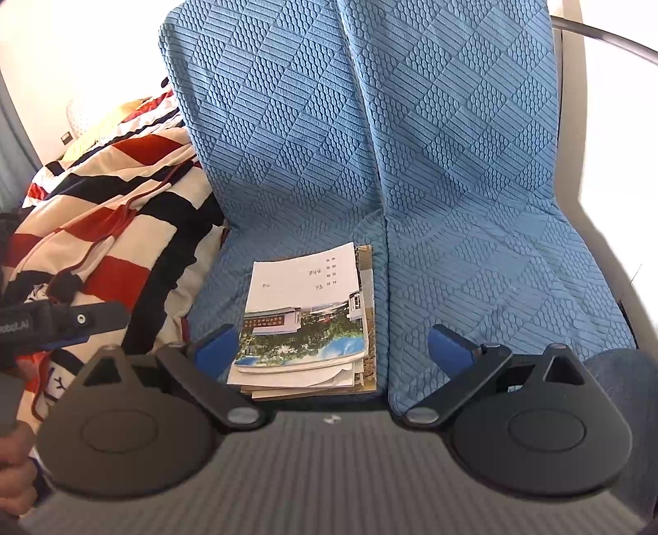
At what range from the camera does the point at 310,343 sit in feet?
1.235

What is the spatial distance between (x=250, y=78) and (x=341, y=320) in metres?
0.433

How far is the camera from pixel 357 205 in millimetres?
609

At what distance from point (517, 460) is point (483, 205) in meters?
0.571

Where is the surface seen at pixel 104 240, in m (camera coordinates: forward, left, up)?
(0.420, 0.400, 0.034)

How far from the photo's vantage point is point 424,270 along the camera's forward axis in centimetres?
46.4

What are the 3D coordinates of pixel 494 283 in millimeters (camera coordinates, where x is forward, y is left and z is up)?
(408, -233, -33)

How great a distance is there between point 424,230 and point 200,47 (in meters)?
0.533

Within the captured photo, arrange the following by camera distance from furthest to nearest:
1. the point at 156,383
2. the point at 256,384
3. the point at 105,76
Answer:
the point at 105,76 → the point at 256,384 → the point at 156,383

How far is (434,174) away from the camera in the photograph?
52.3cm

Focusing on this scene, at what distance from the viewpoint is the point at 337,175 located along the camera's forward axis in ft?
1.900

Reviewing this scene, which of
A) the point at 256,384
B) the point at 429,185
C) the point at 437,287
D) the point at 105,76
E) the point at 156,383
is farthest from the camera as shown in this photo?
the point at 105,76

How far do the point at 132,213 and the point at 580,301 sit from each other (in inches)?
30.17

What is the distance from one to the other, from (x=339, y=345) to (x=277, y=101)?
1.375ft

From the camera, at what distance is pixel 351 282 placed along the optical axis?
1.402 feet

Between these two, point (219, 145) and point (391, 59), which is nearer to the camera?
point (391, 59)

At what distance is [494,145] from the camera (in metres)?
0.464

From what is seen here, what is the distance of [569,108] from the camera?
43.7 cm

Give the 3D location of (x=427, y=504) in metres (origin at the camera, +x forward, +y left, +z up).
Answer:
(0.035, -0.014, -0.038)

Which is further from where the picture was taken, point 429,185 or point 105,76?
point 105,76

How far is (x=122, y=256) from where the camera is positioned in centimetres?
41.8

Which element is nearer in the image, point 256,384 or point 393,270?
point 256,384

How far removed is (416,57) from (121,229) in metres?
0.570
